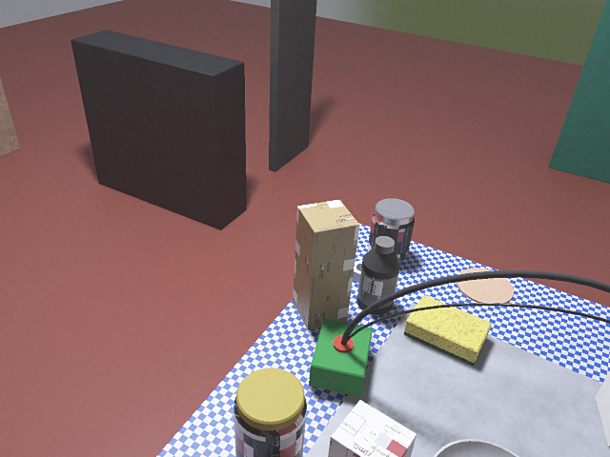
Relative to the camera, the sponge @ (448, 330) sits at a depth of 80 cm.
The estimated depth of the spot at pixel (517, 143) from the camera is 311 cm.
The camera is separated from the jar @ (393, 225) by 94 cm.
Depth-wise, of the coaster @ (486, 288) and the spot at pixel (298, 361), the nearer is the spot at pixel (298, 361).
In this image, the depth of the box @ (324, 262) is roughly 77 cm.
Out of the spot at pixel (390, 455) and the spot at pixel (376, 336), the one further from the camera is the spot at pixel (376, 336).
